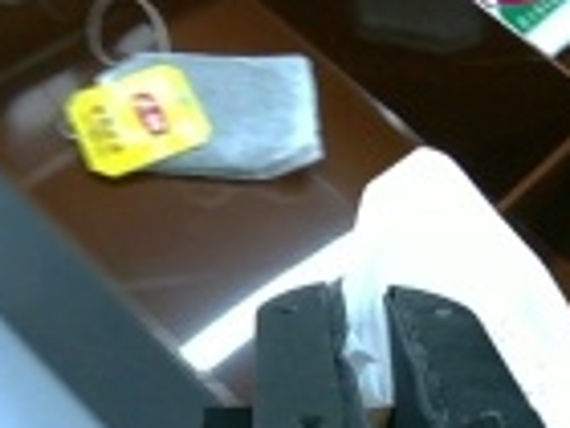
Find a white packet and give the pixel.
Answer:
(498, 324)

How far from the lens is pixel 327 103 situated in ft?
0.850

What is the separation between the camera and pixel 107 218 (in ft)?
0.731

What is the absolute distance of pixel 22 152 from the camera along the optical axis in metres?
0.228

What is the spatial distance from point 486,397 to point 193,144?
0.543 ft

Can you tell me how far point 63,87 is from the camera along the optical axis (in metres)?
0.242

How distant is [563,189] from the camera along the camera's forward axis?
9.21 inches

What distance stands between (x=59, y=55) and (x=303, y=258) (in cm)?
8.8

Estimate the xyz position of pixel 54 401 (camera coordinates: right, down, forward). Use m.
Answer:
(-0.052, 0.042, 0.196)

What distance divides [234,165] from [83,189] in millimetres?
39

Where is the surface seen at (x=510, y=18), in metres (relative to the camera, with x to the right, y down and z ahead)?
(0.072, -0.061, 0.289)

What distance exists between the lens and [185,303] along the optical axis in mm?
214

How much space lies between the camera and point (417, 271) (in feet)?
0.346

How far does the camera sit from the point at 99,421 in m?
0.195

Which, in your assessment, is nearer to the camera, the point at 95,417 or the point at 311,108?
the point at 95,417

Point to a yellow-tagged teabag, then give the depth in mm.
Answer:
(201,116), 239 mm

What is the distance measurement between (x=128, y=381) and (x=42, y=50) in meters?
0.114

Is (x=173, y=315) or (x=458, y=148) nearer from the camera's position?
(x=173, y=315)
